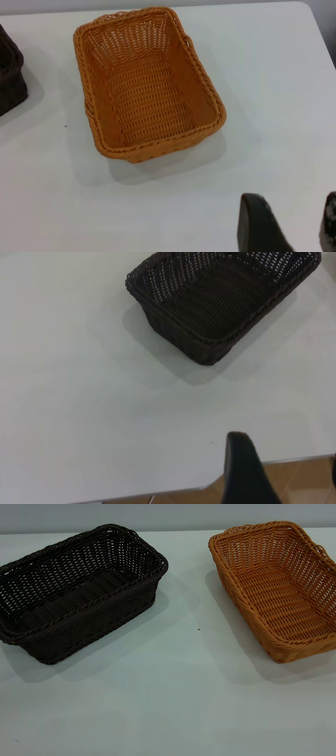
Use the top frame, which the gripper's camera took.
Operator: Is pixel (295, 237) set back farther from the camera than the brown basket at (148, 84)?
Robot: No
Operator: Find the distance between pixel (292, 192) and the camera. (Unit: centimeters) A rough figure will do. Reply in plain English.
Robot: From the viewpoint of this photo, pixel (292, 192) is 49 centimetres away.
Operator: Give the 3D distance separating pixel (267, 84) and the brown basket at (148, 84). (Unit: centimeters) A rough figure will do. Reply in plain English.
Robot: Pixel (267, 84) and the brown basket at (148, 84) sit about 23 centimetres from each other.
